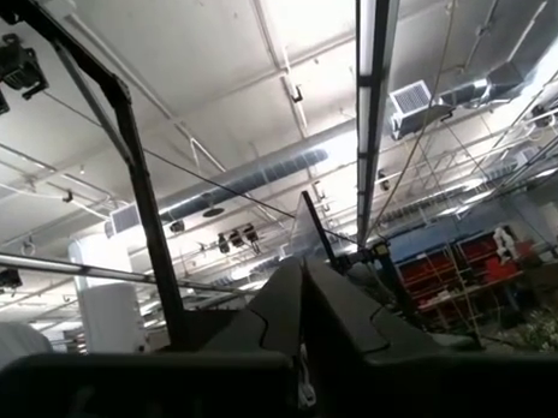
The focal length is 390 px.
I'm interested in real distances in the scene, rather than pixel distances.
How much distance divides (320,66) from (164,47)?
1165mm

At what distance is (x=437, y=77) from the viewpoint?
11.212ft

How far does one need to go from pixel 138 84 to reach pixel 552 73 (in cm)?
369.4

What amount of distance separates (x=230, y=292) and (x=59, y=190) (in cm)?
229.1

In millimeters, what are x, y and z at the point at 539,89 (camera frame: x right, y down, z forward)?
(2542, -1172, 3865)

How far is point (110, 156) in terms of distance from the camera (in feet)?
9.87

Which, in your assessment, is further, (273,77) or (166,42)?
(273,77)

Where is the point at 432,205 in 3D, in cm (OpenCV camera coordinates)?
(194.1, -4.0, 501.0)

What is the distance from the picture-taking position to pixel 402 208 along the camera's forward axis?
5080 mm

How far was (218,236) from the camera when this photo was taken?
15.718 ft

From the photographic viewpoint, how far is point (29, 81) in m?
1.97

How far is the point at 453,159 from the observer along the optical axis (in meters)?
4.75

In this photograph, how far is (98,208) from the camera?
3551 mm

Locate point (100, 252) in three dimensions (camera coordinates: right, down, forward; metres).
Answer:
(-1.688, 0.414, 3.615)

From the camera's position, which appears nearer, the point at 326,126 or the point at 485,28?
the point at 485,28

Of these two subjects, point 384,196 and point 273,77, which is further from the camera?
point 384,196

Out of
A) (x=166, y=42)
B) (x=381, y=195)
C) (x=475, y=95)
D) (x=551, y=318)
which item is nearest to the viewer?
(x=551, y=318)

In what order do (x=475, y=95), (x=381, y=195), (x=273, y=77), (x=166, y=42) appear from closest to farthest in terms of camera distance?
(x=166, y=42)
(x=273, y=77)
(x=475, y=95)
(x=381, y=195)

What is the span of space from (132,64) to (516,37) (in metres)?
3.10

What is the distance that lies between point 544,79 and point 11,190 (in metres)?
4.79

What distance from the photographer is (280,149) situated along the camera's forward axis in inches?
143.10

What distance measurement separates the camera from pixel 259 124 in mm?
3293

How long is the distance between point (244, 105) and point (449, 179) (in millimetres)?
3140
